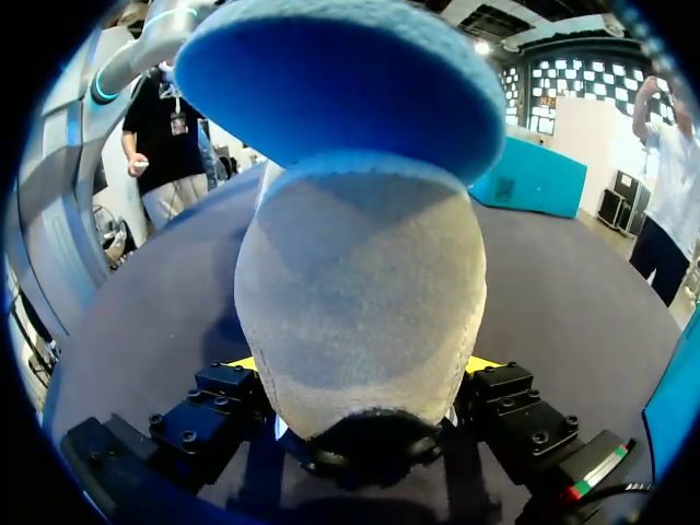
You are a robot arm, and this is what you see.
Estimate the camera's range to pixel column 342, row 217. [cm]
4.8

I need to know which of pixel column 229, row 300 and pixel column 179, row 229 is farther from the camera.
pixel column 179, row 229

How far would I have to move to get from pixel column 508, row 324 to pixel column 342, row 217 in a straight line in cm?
16.9

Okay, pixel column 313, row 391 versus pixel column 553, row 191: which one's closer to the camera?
pixel column 313, row 391

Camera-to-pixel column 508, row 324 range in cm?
15.5

